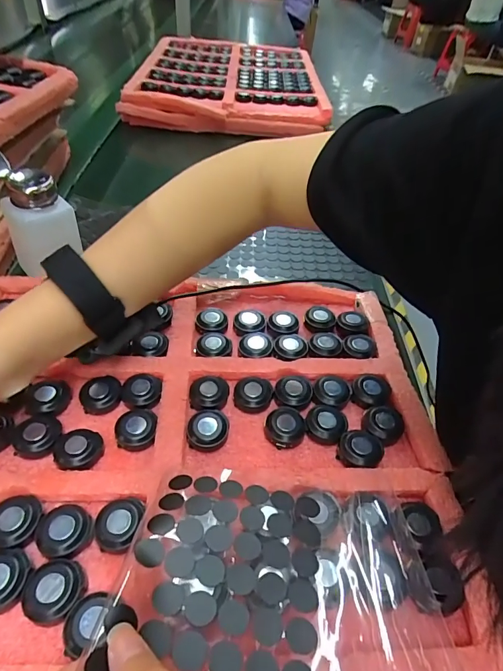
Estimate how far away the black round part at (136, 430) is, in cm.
28.6
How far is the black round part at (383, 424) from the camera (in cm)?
30.1
